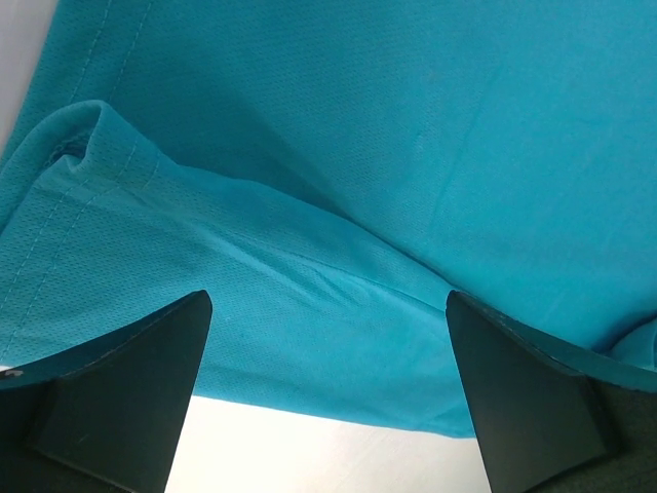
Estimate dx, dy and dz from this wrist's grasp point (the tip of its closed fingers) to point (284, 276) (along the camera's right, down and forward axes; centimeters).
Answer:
(-1.8, -0.7, 2.7)

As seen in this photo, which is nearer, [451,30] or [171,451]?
[171,451]

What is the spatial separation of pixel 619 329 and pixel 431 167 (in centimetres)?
25.3

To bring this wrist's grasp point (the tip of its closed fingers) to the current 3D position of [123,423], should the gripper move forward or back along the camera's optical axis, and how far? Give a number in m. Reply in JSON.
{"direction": "back", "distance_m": 0.061}

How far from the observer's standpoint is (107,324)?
0.16 meters

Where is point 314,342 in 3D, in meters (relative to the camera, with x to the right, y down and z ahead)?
(-0.009, 0.046, 0.209)

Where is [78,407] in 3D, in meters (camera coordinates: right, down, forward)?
(-0.047, 0.028, 0.073)

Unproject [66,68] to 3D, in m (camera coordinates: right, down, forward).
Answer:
(-0.073, -0.051, 0.110)

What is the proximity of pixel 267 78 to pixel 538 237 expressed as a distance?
168mm

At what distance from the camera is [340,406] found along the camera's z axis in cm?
24.8

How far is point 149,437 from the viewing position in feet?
0.33

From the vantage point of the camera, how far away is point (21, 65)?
0.357 ft

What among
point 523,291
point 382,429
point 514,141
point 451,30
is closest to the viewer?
point 451,30

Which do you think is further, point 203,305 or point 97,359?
point 203,305

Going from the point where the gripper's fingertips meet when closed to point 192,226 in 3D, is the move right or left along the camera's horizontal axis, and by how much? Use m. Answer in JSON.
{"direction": "left", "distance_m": 0.049}

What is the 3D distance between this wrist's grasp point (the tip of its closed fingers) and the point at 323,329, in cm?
6.0

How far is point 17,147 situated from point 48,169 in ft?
0.04

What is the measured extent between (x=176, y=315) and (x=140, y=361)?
0.075 feet

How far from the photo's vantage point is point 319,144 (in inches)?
5.84

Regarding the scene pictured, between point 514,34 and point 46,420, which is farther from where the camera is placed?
point 514,34

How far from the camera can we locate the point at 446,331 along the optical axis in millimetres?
237

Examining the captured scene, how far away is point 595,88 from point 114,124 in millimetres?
190

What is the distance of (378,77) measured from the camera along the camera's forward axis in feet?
0.46

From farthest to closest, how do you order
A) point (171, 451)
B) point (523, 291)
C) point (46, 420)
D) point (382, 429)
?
point (382, 429) → point (523, 291) → point (171, 451) → point (46, 420)

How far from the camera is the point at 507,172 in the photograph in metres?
0.18

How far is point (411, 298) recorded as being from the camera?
0.21m

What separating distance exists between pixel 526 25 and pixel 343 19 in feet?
0.24
